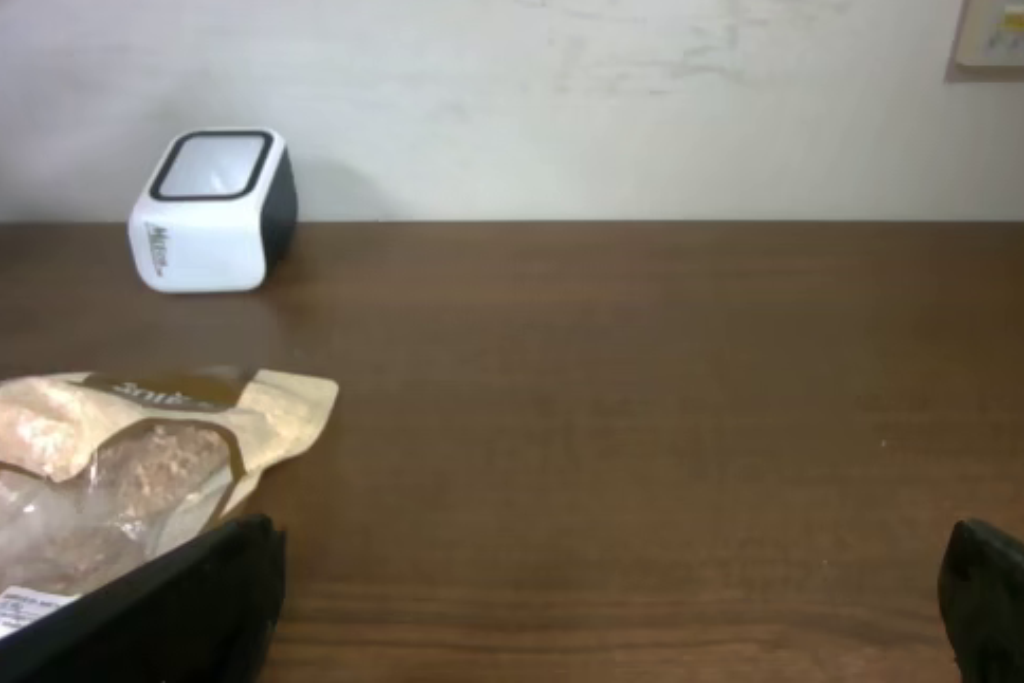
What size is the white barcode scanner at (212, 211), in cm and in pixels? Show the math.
True span ≈ 11.7 cm
Edges: (134, 211), (297, 211)
Apparent span = 297 − 134 = 163 px
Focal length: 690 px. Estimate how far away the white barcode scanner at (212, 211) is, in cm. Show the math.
Depth = focal length × true span ÷ apparent span = 690 × 11.7 ÷ 163 = 49.5 cm
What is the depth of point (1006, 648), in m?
0.08
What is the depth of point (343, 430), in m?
0.37
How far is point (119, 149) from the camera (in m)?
0.59
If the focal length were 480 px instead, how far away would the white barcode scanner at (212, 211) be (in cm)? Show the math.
Depth = focal length × true span ÷ apparent span = 480 × 11.7 ÷ 163 = 34.5 cm
